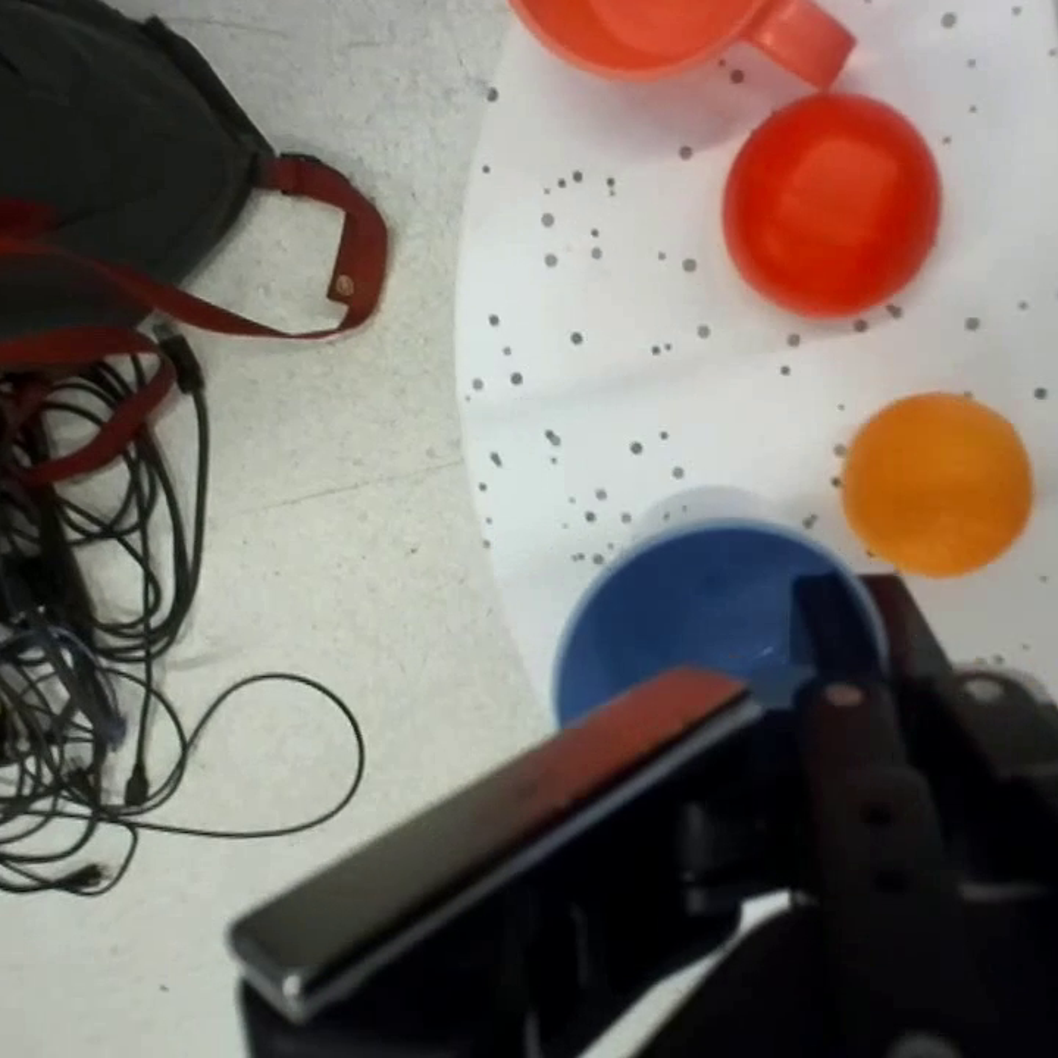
Judging by the image, how wide do you think the orange seen at (x=939, y=482) is, in centimeters?
Answer: 4.0 centimeters
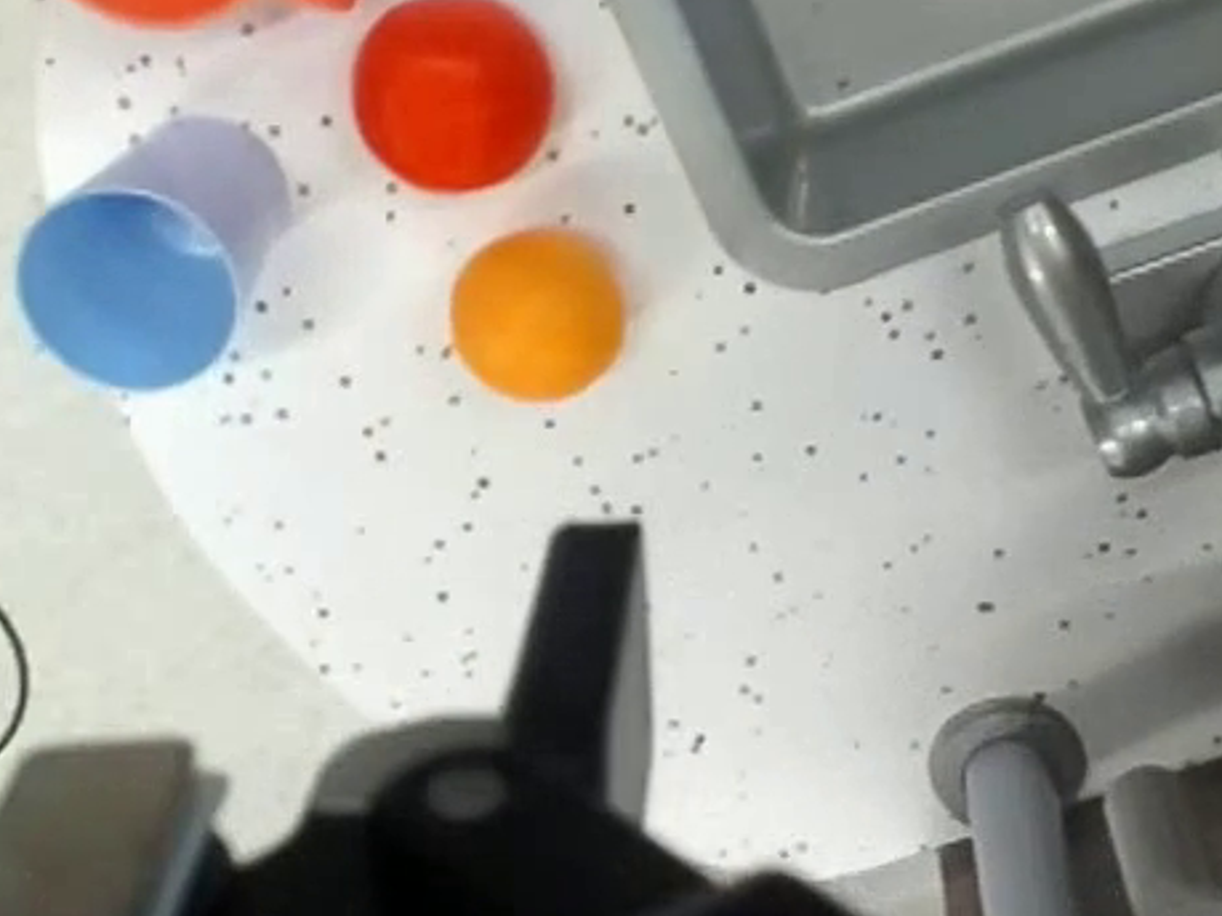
Judging by the image, how wide do you think the blue cup seen at (x=150, y=240) is, in centimeters?
Answer: 4.5 centimeters
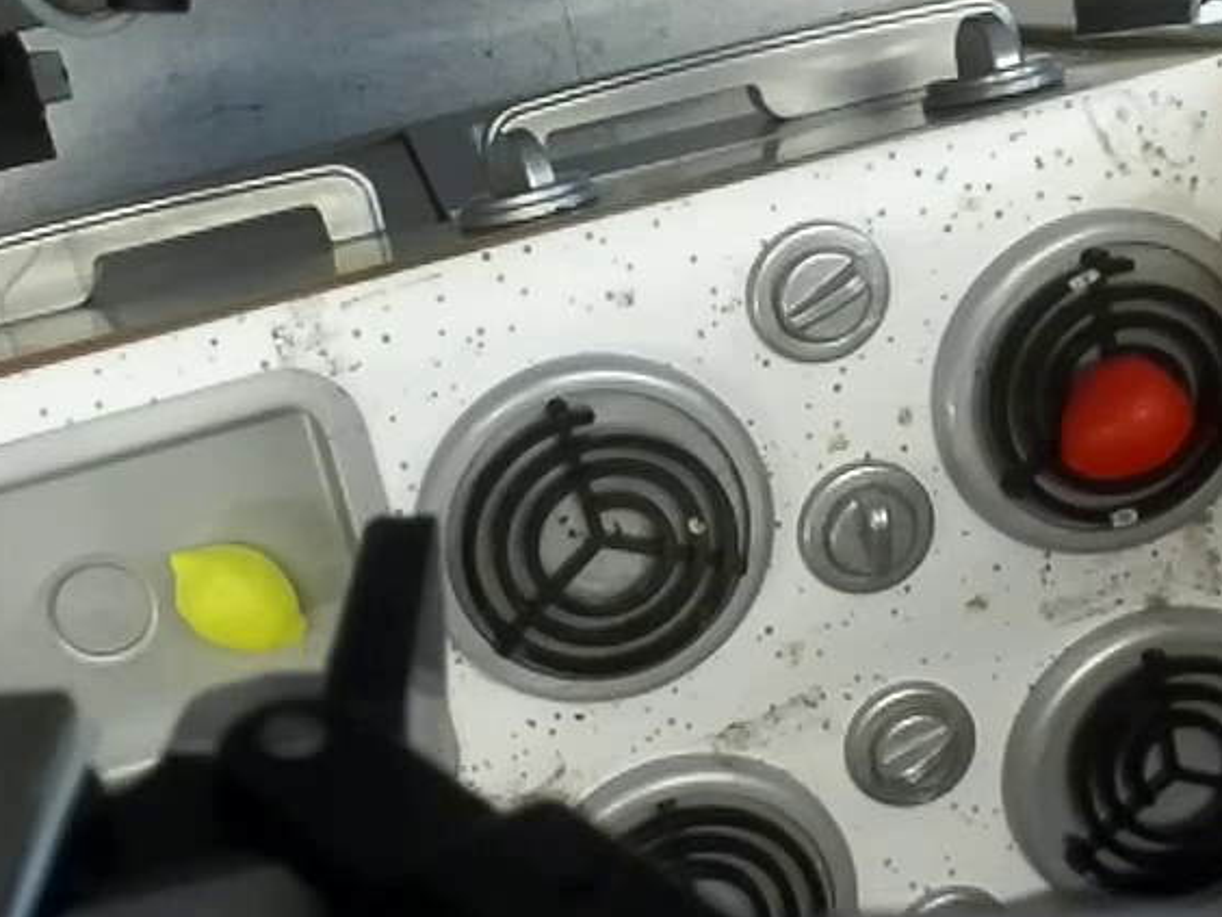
Judging by the image, how wide do you think the red ball seen at (x=1125, y=406) is, in centimeters?
Answer: 5.1 centimeters
